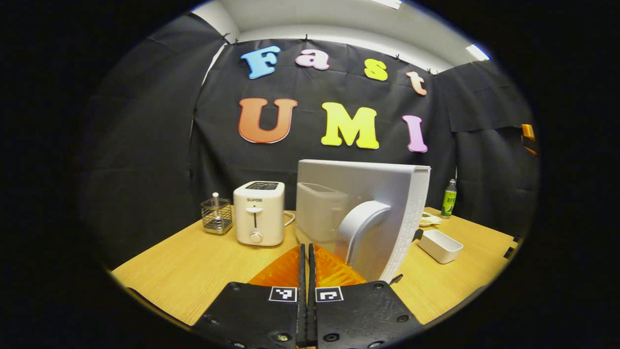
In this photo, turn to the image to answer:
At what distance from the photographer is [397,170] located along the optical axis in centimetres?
11.9

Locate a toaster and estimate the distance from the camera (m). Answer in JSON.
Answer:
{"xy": [259, 213], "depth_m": 0.333}

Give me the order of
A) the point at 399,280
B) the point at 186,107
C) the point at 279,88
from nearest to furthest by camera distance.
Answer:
1. the point at 399,280
2. the point at 186,107
3. the point at 279,88

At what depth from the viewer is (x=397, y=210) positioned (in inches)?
4.52

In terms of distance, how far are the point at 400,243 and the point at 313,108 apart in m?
0.829

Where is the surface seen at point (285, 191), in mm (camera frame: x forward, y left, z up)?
(762, 120, -92)

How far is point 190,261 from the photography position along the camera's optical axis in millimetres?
212

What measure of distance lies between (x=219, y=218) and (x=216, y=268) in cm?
18.6

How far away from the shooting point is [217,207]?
1.178 feet

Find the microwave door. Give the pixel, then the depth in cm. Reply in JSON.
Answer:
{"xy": [370, 215], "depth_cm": 11.8}

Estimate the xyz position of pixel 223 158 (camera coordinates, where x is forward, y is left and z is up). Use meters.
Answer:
(0.687, 0.426, 0.091)

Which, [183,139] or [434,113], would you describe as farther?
[434,113]

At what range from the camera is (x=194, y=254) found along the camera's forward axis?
241 mm

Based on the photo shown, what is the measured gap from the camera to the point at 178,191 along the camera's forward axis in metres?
0.551

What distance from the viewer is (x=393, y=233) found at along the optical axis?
114mm

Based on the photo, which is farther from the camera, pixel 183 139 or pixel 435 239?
pixel 183 139

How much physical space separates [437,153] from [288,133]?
3.271 ft

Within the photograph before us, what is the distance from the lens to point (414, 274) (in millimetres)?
213

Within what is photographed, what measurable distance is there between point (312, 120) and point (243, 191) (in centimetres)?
60.3
